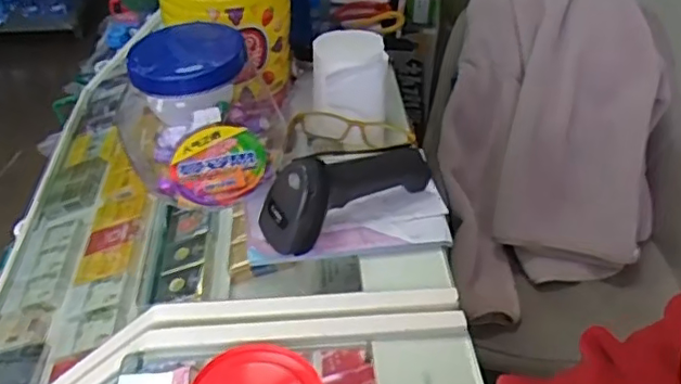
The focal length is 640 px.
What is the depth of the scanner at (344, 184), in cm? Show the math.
Edges: (262, 233), (418, 148)
Actual size ≈ 17.2 cm
Size in pixels = √((418 - 262)² + (233 - 148)²) = 178 px
Distance = focal length × actual size / size in pixels = 640 × 17.2 / 178 = 61.8 cm
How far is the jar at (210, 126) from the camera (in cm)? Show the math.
Edges: (199, 22), (199, 207)
Actual size ≈ 17.8 cm
Size in pixels = 207 - 22 = 185 px
Distance = focal length × actual size / size in pixels = 640 × 17.8 / 185 = 61.6 cm
